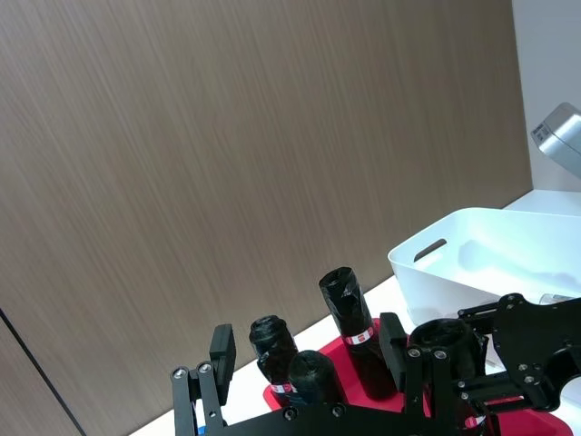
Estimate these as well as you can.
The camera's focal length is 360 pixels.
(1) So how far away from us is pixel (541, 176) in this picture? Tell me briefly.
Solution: Depth: 31.3 inches.
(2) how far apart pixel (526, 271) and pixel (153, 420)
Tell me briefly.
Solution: They're about 23.5 inches apart.
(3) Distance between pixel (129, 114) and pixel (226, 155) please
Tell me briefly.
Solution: Around 5.4 inches, point to point.
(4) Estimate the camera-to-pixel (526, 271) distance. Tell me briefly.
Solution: About 21.1 inches.
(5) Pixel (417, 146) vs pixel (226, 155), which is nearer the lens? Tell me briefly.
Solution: Pixel (226, 155), I think.
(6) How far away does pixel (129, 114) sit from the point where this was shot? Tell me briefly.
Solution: The camera is 18.1 inches from pixel (129, 114).
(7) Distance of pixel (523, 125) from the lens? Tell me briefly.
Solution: Roughly 30.6 inches from the viewpoint.
